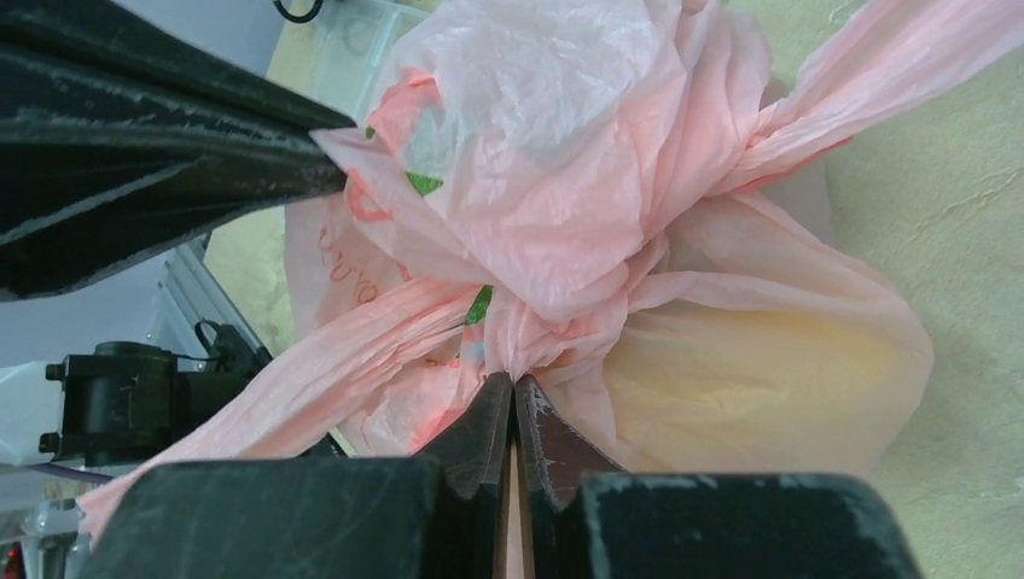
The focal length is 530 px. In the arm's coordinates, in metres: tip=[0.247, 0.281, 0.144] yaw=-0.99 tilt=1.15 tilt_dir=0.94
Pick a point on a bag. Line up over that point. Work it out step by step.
Bag: at (552, 240)
Where the gripper would land: (686, 398)
Offset right in the picture ~ 0.030 m, ignoring height (the point only appears left of the landing spot because of the viewpoint)
Offset up in the picture ~ 0.032 m
Picture right, in the arm's axes = (cos(yaw), sin(yaw)) = (cos(-0.99), sin(-0.99)) = (0.549, -0.836)
Picture up, in the arm's axes = (-sin(yaw), cos(yaw)) = (0.836, 0.549)
Move = offset right * picture right + offset up * picture up = 0.030 * (0.549, -0.836) + 0.032 * (0.836, 0.549) = (0.043, -0.008) m
Target = tip + move = (0.247, 0.281) + (0.043, -0.008) = (0.290, 0.273) m
Length of the move = sqrt(0.043**2 + (-0.008)**2) = 0.044 m
Lined up already (within 0.02 m)? 0.044 >= 0.02, so no
